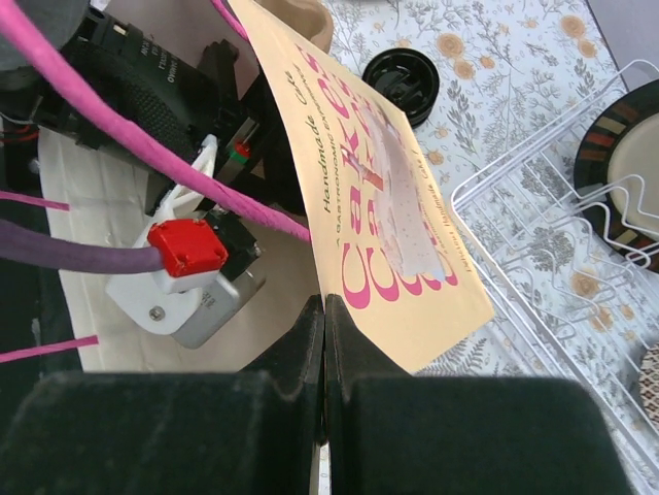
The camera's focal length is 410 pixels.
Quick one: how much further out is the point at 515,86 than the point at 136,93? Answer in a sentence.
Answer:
Relative to the camera, the point at 515,86 is deeper than the point at 136,93 by 14.8 in.
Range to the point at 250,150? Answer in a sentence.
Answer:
The point at 250,150 lies at roughly 7.0 in from the camera.
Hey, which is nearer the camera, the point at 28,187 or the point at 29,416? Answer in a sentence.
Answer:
Comparing how far the point at 28,187 and the point at 29,416 are from the camera, the nearer is the point at 29,416.
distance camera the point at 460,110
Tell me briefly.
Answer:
The point at 460,110 is at a depth of 20.6 in.
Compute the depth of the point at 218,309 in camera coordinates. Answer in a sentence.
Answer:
The point at 218,309 lies at roughly 5.9 in from the camera.
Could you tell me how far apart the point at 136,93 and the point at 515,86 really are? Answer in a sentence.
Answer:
The direct distance between the point at 136,93 and the point at 515,86 works out to 20.8 in.
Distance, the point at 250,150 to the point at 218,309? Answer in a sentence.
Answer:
Going straight from the point at 250,150 to the point at 218,309 covers 2.9 in.
